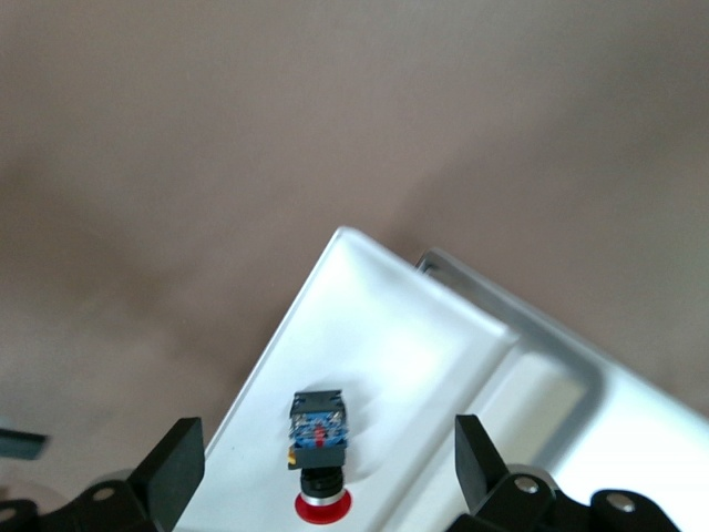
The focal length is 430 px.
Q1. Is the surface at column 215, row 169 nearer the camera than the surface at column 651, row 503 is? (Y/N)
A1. N

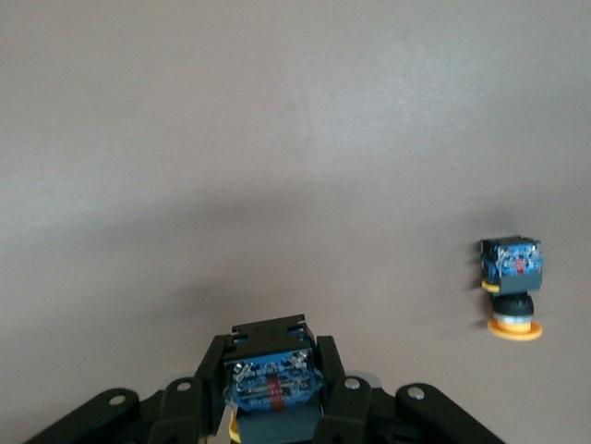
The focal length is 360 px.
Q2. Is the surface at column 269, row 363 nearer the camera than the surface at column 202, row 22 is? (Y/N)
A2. Y

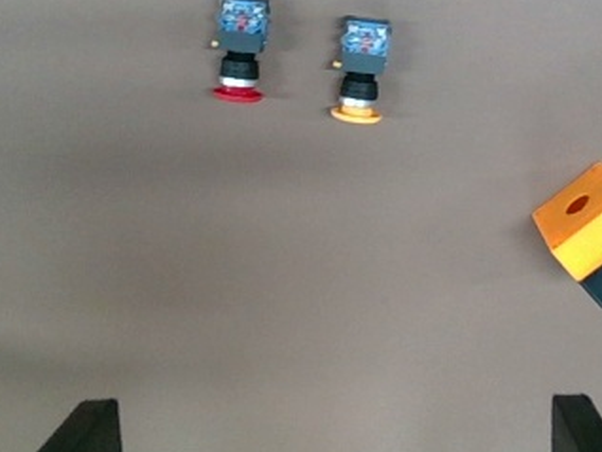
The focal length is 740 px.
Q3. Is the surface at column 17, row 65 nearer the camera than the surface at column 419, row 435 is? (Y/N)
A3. Y

